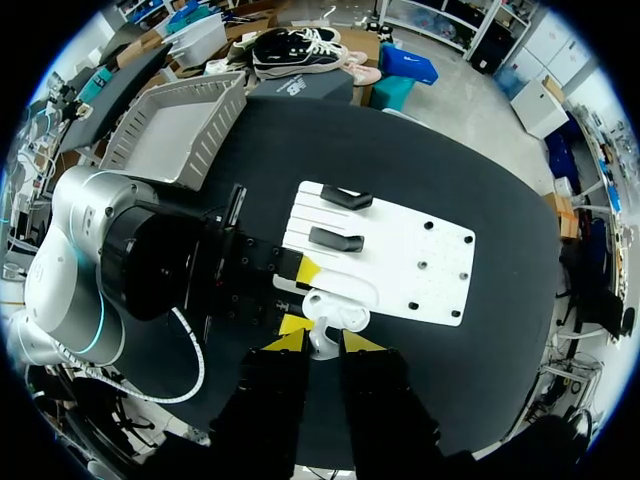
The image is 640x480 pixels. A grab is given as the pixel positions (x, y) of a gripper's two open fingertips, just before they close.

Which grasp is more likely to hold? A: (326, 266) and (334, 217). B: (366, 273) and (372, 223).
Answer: A

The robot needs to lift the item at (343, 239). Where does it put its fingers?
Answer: [[331, 257], [338, 227]]

